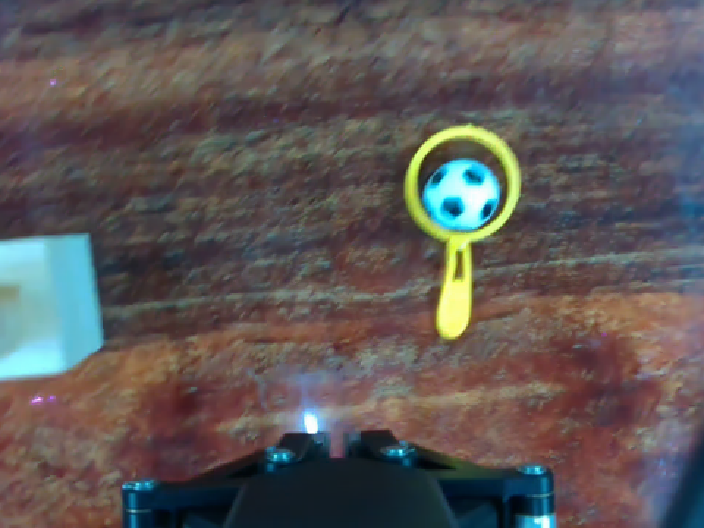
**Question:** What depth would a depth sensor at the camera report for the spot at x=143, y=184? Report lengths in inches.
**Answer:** Roughly 13.3in

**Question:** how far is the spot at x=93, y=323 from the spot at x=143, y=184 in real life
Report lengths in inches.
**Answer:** Roughly 2.9in

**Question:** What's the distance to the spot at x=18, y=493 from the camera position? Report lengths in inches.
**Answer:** Roughly 13.5in

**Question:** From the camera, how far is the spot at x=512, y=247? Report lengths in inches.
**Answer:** Roughly 14.0in

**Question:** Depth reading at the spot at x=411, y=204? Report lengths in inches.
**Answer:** Roughly 13.7in

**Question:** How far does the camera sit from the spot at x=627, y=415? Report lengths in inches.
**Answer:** Roughly 14.5in

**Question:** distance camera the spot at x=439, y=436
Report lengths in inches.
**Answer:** Roughly 14.2in

